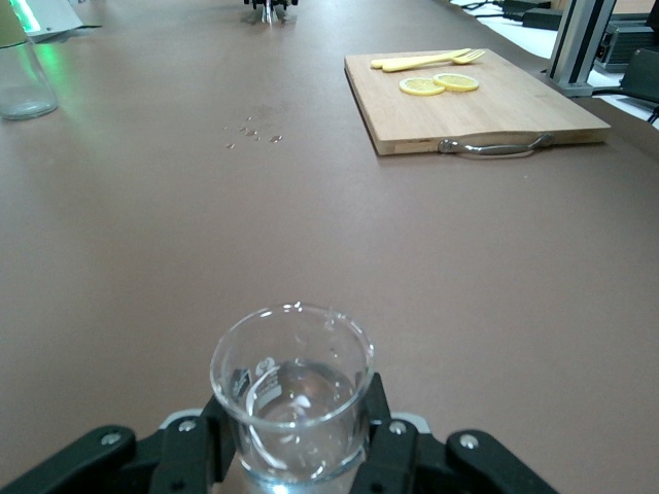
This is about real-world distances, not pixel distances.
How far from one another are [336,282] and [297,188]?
124 mm

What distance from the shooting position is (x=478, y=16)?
3.082ft

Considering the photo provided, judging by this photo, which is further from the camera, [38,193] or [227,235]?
[38,193]

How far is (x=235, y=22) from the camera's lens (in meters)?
1.00

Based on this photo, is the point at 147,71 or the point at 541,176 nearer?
the point at 541,176

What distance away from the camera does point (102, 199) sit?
0.35m

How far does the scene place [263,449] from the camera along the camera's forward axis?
119mm

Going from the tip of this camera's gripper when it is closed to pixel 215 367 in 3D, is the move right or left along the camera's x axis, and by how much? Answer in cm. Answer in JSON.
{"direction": "left", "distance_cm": 2.8}

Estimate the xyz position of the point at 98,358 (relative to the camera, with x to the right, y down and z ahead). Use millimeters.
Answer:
(-129, 61, 219)

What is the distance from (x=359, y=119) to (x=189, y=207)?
0.23 metres

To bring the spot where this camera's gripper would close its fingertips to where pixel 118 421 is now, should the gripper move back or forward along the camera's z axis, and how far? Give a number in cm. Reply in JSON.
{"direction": "forward", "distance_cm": 2.6}

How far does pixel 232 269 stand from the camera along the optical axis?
0.27 meters

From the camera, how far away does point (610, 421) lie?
0.18m

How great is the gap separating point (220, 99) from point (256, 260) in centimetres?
35.8

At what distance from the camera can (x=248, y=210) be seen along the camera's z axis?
0.33 metres

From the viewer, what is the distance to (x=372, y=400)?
0.439 feet

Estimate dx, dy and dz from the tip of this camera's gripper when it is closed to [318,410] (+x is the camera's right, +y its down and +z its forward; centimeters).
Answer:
(0.6, 0.1, -1.4)

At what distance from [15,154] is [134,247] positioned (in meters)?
0.26

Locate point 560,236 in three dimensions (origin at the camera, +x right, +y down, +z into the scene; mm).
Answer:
(166, -9, 288)

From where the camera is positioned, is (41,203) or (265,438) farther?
(41,203)

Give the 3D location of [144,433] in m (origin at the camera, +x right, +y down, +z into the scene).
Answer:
(-0.087, 0.086, 0.184)

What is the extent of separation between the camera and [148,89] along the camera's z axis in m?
0.60

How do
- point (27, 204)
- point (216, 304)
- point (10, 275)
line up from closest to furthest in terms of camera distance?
1. point (216, 304)
2. point (10, 275)
3. point (27, 204)

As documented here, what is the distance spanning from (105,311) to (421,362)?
193 mm

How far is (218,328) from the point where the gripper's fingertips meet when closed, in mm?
88

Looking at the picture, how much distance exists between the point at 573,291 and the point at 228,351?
0.21 metres

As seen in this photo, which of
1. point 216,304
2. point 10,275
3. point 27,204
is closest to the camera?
point 216,304
